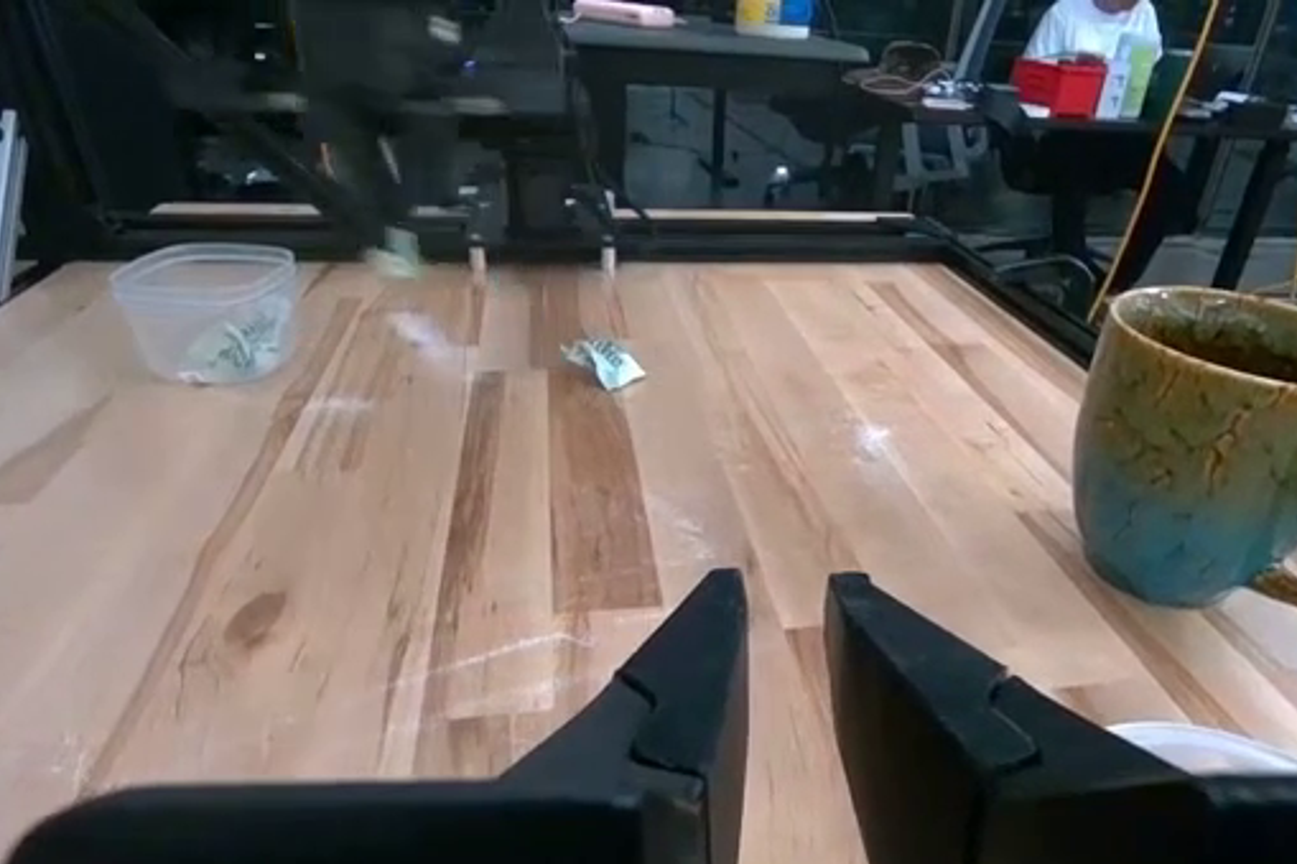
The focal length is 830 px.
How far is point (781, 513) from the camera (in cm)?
39.1
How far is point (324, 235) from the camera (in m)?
0.681
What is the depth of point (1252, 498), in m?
0.298
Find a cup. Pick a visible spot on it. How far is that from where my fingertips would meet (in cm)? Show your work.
Where the fingertips would meet: pixel (795, 605), depth ≈ 10.9 cm
Cup: pixel (1239, 396), depth ≈ 27.9 cm
Ahead = object depth - fingertip depth = 27.9 - 10.9 = 17.0 cm
Right of the fingertips ≈ 16.8 cm
Down from the fingertips ≈ -4.2 cm
Distance = √(ahead² + right² + down²) = √(17.0² + 16.8² + (-4.2)²) = 24.3 cm
